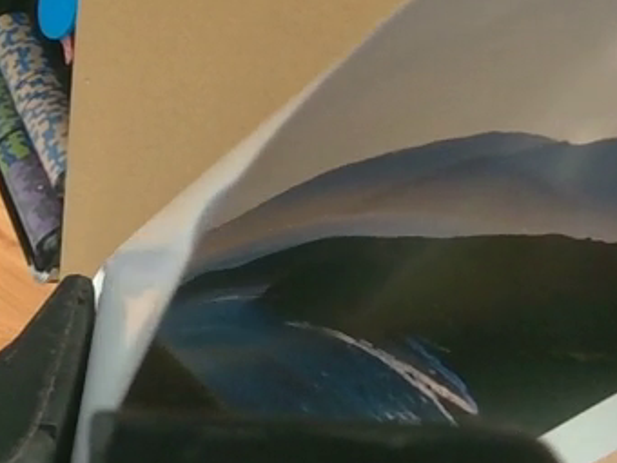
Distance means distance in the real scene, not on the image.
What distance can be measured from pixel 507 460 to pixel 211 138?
15.38 inches

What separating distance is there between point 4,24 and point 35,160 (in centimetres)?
11.2

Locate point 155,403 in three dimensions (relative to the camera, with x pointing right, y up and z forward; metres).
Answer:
(-0.016, -0.018, 0.083)

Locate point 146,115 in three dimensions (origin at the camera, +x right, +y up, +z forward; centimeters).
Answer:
(-9.4, 6.8, 44.5)

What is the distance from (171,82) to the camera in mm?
431

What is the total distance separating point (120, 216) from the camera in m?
0.463

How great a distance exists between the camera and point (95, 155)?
1.543 feet

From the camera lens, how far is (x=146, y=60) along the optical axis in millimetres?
441

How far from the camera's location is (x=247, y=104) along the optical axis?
405 millimetres

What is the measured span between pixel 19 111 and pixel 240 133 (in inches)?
8.32

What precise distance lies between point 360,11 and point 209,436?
0.352 m

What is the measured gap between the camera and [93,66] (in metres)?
0.463

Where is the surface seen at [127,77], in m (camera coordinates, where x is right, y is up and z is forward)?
(-0.106, 0.092, 0.449)

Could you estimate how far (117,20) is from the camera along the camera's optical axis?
45.0cm

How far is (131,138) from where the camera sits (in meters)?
0.452

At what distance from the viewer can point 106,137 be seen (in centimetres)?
46.4
